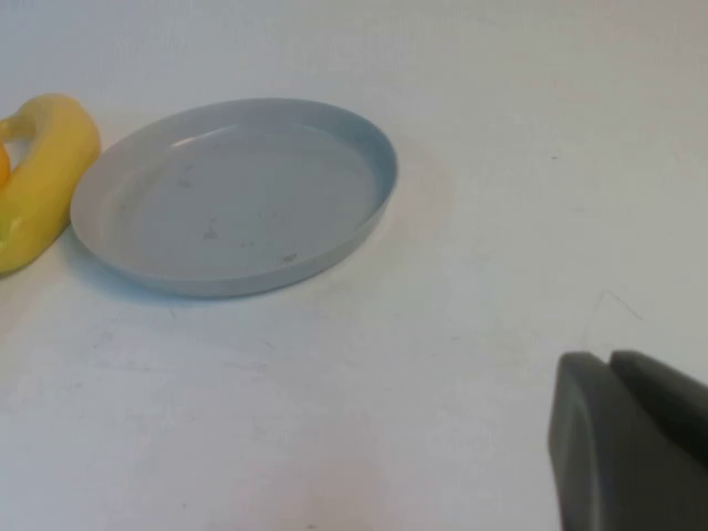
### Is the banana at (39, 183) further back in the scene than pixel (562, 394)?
yep

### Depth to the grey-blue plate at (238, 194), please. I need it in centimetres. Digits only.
41.8

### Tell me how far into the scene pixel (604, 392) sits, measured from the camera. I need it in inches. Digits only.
3.9

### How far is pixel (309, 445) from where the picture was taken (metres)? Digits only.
0.279

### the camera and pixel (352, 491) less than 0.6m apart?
yep

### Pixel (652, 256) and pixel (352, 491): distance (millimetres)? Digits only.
199

